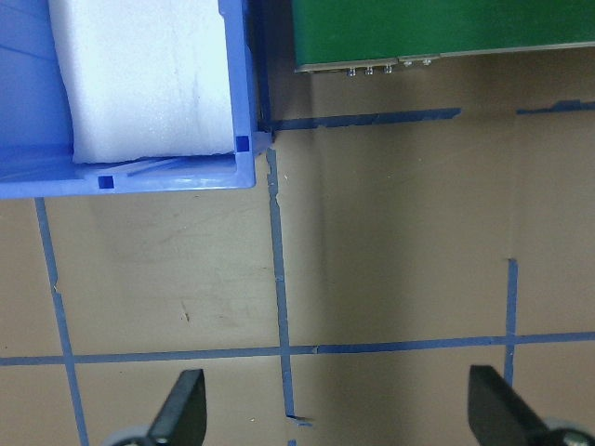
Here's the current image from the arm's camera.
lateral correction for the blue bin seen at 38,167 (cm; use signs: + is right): -23.0
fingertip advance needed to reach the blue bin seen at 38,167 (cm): 20.5
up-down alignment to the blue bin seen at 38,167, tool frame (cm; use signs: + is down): -8.2
